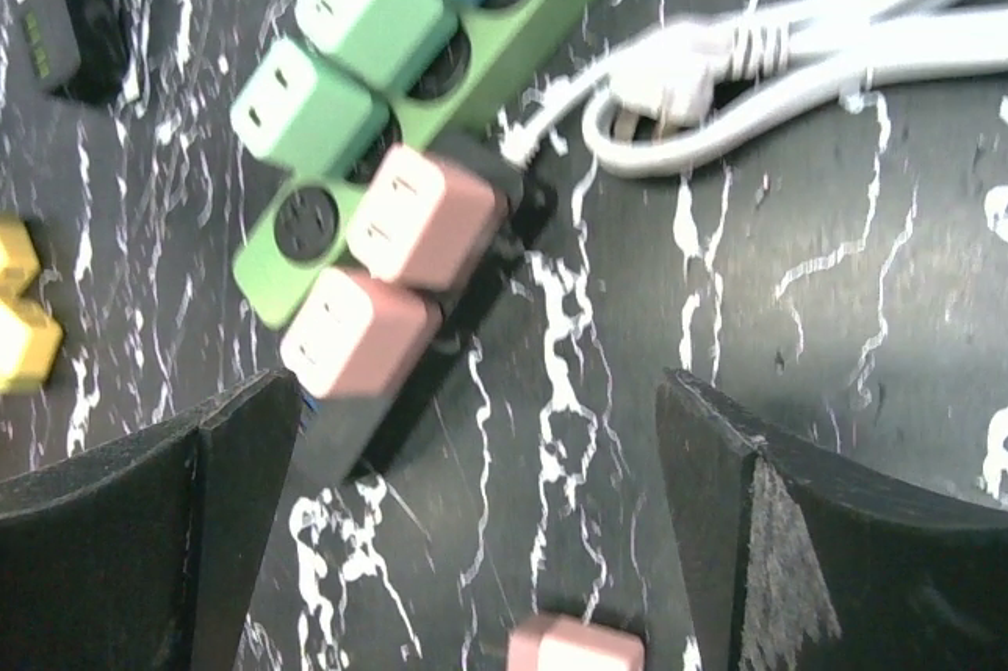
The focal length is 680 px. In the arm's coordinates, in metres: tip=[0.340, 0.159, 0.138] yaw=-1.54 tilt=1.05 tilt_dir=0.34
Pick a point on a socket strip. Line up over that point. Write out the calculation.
Socket strip: pixel (352, 427)
Going straight down, the gripper lands at: (638, 376)
Error right in the image ≈ -0.112 m
Error up in the image ≈ -0.020 m
Image right, in the arm's axes = (cos(yaw), sin(yaw)) = (cos(-1.54), sin(-1.54)) = (0.031, -1.000)
Image up, in the arm's axes = (-sin(yaw), cos(yaw)) = (1.000, 0.031)
Move = error right · image right + error up · image up = -0.112 · (0.031, -1.000) + (-0.020) · (1.000, 0.031) = (-0.023, 0.111) m
Target = tip + move = (0.340, 0.159) + (-0.023, 0.111) = (0.317, 0.270) m
Length of the move = √((-0.023)² + 0.111²) = 0.113 m
Already lined up (within 0.02 m)? 0.113 ≥ 0.02, so no
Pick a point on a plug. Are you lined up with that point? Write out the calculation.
Plug: pixel (376, 17)
Going straight down, the gripper lands at: (638, 376)
Error right in the image ≈ -0.067 m
Error up in the image ≈ 0.126 m
Image right, in the arm's axes = (cos(yaw), sin(yaw)) = (cos(-1.54), sin(-1.54)) = (0.031, -1.000)
Image up, in the arm's axes = (-sin(yaw), cos(yaw)) = (1.000, 0.031)
Move = error right · image right + error up · image up = -0.067 · (0.031, -1.000) + 0.126 · (1.000, 0.031) = (0.124, 0.071) m
Target = tip + move = (0.340, 0.159) + (0.124, 0.071) = (0.464, 0.230) m
Length of the move = √(0.124² + 0.071²) = 0.143 m
Lined up (within 0.02 m)? 0.143 ≥ 0.02, so no
